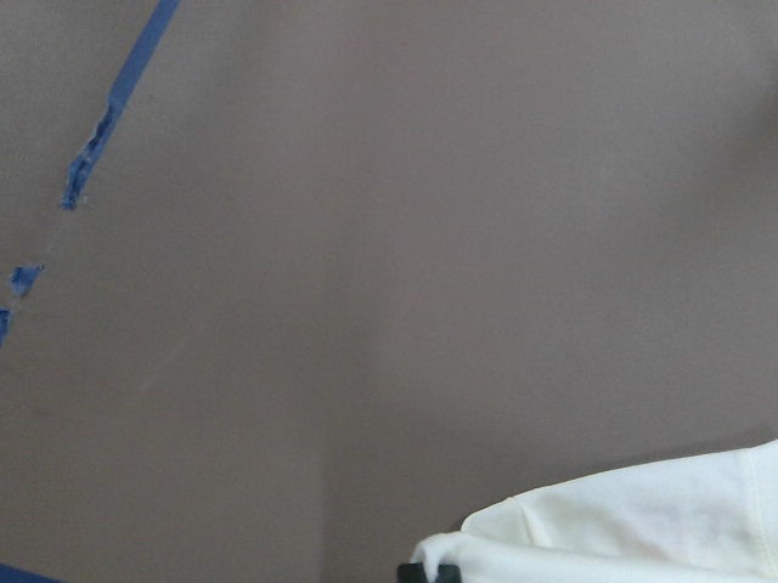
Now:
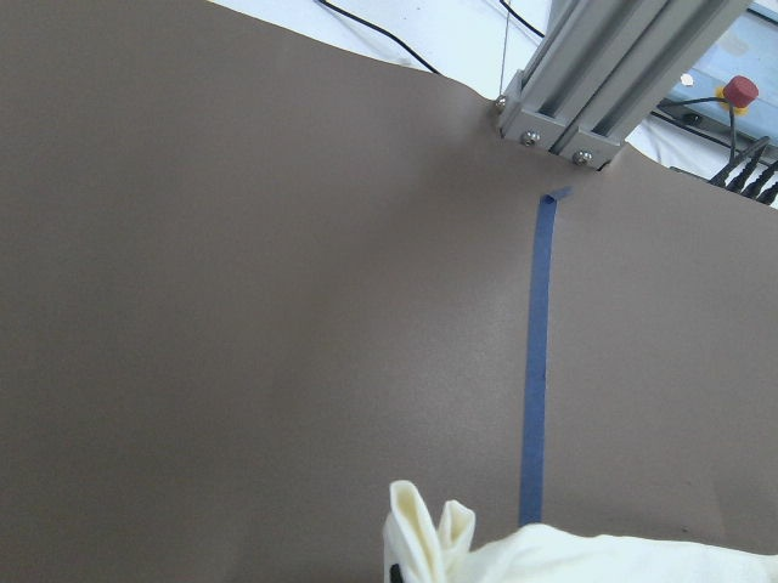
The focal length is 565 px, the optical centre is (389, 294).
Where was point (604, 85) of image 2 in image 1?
out of view
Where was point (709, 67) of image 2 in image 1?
out of view
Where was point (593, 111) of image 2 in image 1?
out of view
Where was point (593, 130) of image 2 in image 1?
out of view
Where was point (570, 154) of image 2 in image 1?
out of view
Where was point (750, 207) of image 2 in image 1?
out of view
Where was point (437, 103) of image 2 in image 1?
out of view
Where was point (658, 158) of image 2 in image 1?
out of view
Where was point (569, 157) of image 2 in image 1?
out of view
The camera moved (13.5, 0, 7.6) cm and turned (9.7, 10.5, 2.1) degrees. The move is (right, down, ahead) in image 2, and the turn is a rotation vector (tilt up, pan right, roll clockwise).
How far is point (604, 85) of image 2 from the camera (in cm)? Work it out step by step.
Same point in image 1: out of view, so can't triangulate
Depth by eye: about 27.9 cm
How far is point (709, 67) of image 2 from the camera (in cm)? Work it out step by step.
Same point in image 1: out of view, so can't triangulate
Depth by eye: about 55.7 cm
